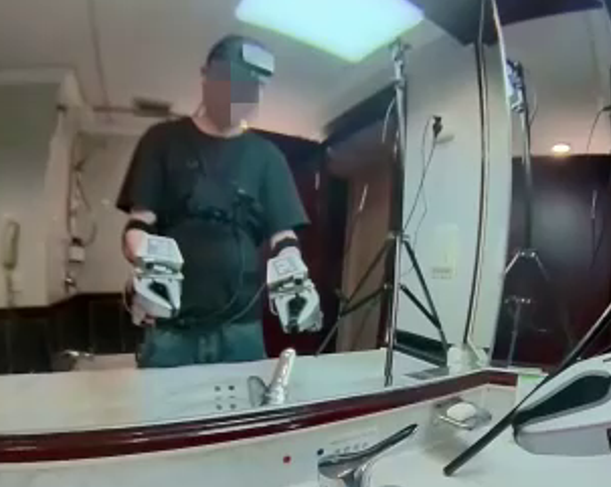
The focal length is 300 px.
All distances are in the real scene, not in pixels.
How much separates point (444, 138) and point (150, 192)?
996 mm

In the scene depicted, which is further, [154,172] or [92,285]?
[92,285]

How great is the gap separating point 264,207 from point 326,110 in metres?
1.188

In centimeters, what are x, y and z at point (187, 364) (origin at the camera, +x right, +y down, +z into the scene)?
(-34.8, 34.0, 79.9)

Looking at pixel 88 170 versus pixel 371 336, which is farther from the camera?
pixel 88 170

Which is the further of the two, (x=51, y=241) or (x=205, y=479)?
(x=51, y=241)

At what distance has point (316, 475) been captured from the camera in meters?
0.344

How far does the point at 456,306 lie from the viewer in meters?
0.959

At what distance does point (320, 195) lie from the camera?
2.025 metres

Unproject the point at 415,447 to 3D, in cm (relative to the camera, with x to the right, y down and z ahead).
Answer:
(20.4, 34.7, 44.0)

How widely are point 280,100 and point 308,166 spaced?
43.6 centimetres

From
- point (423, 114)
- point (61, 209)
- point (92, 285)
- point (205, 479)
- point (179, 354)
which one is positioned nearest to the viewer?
point (205, 479)

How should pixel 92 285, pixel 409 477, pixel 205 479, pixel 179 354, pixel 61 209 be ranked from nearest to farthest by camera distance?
1. pixel 205 479
2. pixel 409 477
3. pixel 179 354
4. pixel 61 209
5. pixel 92 285

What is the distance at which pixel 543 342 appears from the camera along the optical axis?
2.336 feet

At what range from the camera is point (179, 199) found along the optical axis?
83.4 centimetres

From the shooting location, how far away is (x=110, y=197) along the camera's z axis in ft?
6.243

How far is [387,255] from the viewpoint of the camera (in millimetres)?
850

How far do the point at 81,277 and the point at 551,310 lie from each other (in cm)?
240.8

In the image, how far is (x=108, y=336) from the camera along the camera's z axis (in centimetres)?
180.7

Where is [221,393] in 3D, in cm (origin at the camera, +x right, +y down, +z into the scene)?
(-20.3, 34.9, 64.8)

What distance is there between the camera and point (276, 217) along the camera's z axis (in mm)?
968

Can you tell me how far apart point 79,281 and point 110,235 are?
1.227 feet

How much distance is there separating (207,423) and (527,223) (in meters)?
0.955
